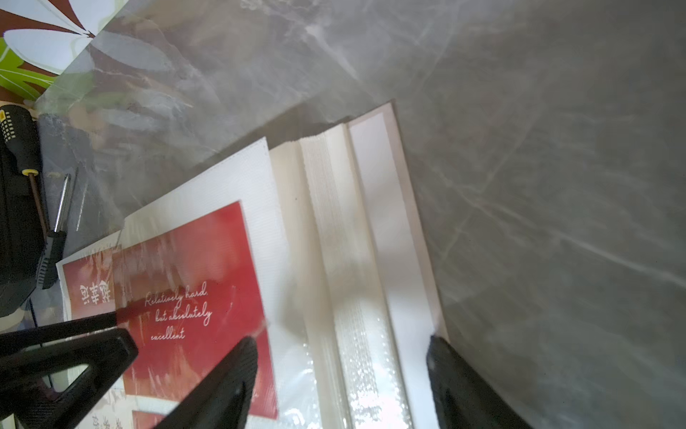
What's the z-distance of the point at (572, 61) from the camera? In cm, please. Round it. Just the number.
8
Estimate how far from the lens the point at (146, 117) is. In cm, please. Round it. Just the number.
20
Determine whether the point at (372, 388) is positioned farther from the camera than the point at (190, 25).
No.
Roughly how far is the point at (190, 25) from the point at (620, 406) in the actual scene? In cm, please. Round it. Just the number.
29
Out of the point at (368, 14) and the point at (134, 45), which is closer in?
point at (368, 14)
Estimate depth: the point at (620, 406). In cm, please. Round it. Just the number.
7
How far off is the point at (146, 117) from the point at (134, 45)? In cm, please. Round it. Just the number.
7
